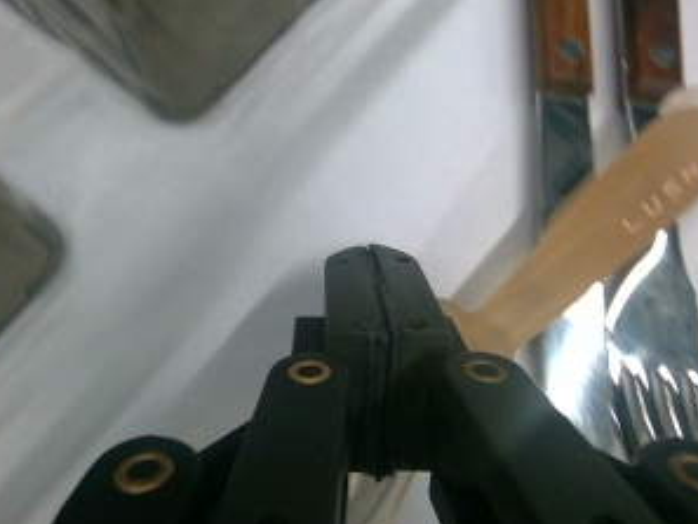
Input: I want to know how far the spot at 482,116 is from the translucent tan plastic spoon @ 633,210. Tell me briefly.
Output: Looks like 4.9 centimetres.
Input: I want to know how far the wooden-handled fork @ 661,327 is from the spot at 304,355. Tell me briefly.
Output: Looks like 8.6 centimetres.
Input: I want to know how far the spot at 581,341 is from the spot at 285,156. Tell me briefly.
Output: Looks like 7.7 centimetres.
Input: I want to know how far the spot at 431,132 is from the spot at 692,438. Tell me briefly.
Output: Looks like 8.7 centimetres.
